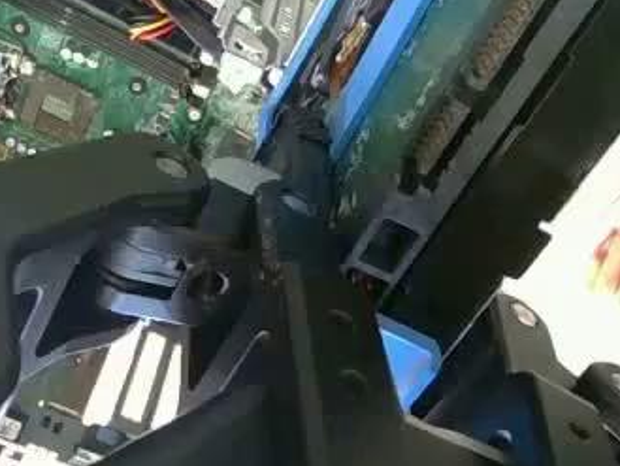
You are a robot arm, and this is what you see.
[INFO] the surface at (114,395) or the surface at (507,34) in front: the surface at (507,34)
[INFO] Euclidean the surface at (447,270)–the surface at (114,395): 44 cm
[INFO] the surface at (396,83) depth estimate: 13 cm
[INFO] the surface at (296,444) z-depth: 7 cm
